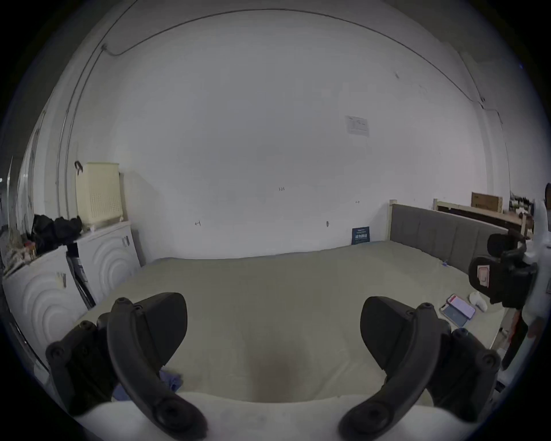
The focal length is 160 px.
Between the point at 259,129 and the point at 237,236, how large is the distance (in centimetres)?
79.3

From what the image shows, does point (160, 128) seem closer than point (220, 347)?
No

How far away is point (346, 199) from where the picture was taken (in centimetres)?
119.7

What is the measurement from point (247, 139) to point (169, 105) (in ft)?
2.541

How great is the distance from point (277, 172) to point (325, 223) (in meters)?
0.520

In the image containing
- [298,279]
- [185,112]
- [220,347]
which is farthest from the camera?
[185,112]

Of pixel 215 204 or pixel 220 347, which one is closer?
pixel 220 347

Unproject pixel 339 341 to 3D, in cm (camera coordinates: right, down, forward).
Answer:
(20.0, 37.6, 39.5)

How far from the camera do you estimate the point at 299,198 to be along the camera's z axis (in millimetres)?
1162

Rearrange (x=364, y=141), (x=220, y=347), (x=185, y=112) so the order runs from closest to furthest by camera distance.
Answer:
1. (x=220, y=347)
2. (x=185, y=112)
3. (x=364, y=141)

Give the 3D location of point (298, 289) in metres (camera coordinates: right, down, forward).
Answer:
(0.106, 0.317, 0.713)

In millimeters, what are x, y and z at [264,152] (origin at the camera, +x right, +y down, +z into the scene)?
(-83, -485, 1079)

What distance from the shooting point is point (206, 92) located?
93.3 centimetres

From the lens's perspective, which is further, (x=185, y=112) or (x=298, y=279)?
(x=185, y=112)

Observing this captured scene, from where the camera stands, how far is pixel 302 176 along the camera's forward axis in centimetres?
113.5

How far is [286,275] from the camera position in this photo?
84.9cm

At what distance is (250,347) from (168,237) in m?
1.106

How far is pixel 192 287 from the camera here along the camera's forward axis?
2.396 ft

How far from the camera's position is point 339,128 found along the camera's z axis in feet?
3.562

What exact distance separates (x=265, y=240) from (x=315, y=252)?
37.7cm

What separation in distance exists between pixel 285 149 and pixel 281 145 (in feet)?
0.135

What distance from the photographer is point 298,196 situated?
115.9 cm

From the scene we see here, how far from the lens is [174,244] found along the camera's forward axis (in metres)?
1.141
